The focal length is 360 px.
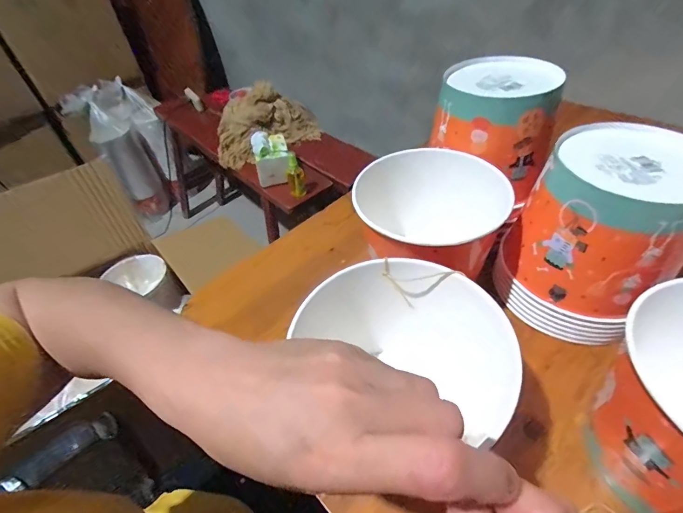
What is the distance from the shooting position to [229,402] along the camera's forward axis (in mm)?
166

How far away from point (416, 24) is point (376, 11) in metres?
0.12

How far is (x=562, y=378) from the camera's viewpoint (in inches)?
14.29

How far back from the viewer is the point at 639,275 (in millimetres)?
316

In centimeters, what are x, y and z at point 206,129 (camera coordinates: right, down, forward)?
(-56.3, -52.8, 148.8)

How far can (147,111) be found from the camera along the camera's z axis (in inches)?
60.34

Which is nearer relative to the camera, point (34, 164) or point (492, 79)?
point (492, 79)

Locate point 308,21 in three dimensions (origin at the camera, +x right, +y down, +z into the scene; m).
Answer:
(-0.095, -0.668, 1.018)

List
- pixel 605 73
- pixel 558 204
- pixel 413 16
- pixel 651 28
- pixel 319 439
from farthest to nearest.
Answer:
pixel 413 16
pixel 605 73
pixel 651 28
pixel 558 204
pixel 319 439

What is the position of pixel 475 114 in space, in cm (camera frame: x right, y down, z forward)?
(14.7, -15.5, 39.1)

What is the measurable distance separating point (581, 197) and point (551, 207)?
31mm

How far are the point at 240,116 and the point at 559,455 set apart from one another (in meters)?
1.06

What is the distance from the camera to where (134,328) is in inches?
9.22

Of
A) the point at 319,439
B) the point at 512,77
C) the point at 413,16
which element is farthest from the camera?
the point at 413,16

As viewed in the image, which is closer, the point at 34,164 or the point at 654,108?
the point at 654,108

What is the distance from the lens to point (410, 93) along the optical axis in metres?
1.21

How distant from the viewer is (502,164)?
41.6 centimetres

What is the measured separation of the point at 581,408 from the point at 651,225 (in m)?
0.18

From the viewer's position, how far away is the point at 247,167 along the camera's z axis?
42.82 inches

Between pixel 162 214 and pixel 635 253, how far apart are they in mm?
1741

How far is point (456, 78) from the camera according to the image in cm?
43.4

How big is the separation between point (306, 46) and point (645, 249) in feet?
3.49
